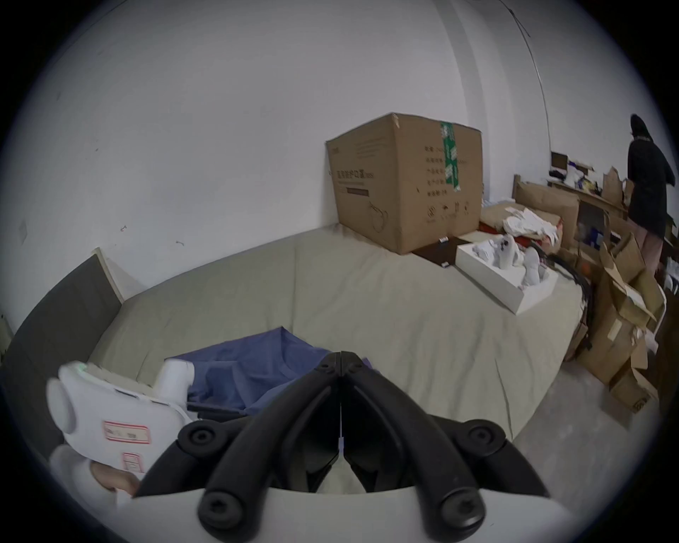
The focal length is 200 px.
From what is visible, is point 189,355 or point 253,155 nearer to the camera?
point 189,355

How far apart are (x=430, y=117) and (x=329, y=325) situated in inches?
63.55

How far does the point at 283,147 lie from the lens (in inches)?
35.43

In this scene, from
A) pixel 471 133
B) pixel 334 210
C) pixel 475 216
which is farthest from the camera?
pixel 334 210

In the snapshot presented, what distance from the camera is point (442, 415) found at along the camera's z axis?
0.737ft

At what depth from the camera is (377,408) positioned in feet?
0.20

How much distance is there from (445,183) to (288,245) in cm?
75.4

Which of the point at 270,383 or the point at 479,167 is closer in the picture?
the point at 270,383

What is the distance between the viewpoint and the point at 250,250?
100.6 cm

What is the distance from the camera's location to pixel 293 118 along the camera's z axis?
84.5cm

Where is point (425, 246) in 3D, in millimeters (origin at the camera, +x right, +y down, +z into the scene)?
(336, -99, 735)

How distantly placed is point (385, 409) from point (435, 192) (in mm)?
756

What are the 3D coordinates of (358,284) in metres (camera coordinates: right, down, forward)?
(0.056, 0.035, 0.575)

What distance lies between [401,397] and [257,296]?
0.60m

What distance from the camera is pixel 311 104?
839 millimetres

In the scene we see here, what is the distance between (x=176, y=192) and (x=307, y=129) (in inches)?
30.30

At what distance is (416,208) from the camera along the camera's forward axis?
2.126ft

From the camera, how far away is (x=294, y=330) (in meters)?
0.44

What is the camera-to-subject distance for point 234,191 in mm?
895

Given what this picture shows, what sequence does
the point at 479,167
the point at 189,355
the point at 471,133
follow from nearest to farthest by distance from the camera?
the point at 189,355 → the point at 471,133 → the point at 479,167

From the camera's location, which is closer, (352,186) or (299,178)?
(352,186)

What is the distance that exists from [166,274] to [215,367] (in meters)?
0.97

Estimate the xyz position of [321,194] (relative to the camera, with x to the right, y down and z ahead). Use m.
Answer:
(-0.100, -0.444, 1.095)
